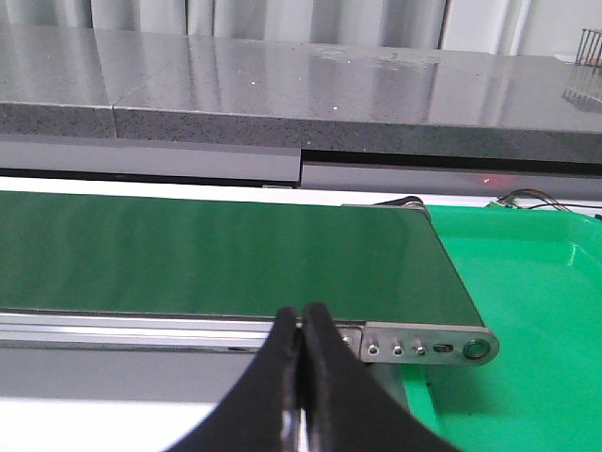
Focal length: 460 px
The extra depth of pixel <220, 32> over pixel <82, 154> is 48.7 centimetres.
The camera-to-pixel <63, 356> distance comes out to 33.5 centimetres.
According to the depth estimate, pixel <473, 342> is 27.9 centimetres from the camera.
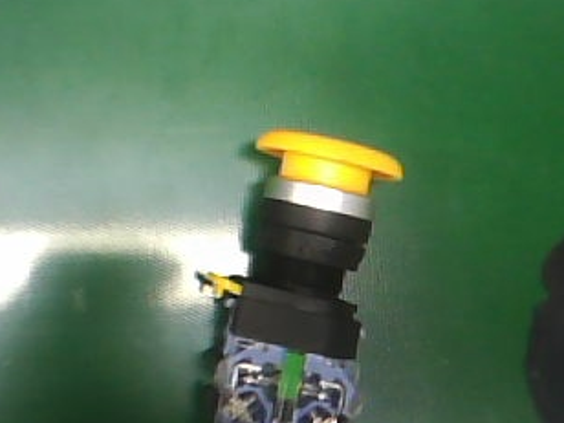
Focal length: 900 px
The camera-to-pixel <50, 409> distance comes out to 23.5 centimetres.
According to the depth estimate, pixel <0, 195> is 23.4 centimetres from the camera.
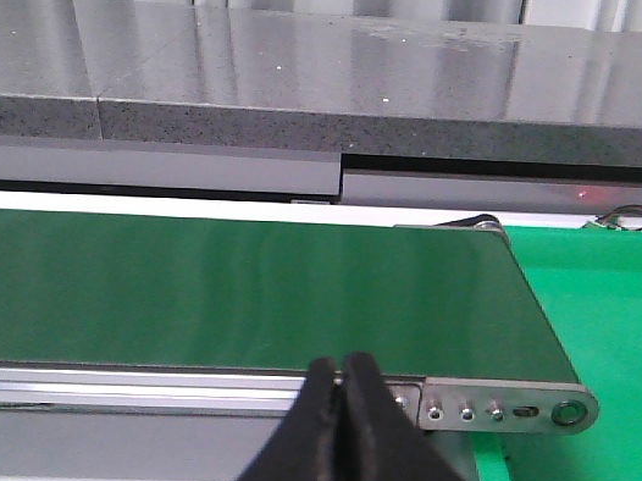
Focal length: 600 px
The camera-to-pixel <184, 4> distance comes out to 104.2 centimetres.
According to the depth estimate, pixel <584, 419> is 27.9 centimetres from the camera.
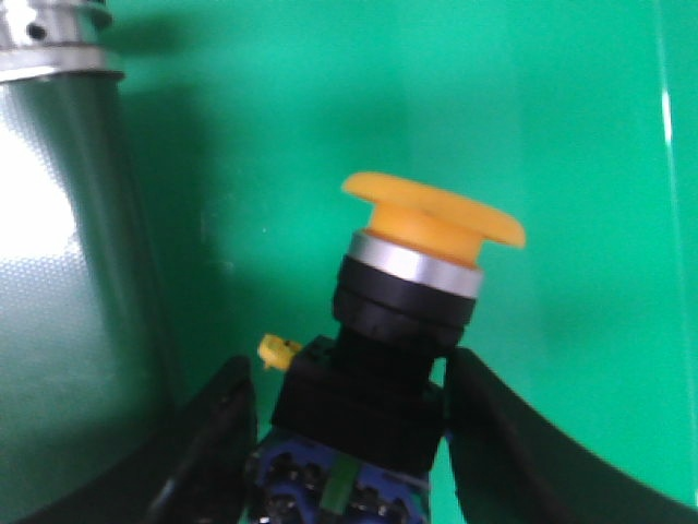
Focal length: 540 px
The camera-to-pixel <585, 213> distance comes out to 18.8 centimetres.
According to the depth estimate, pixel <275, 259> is 16.9 centimetres from the camera.
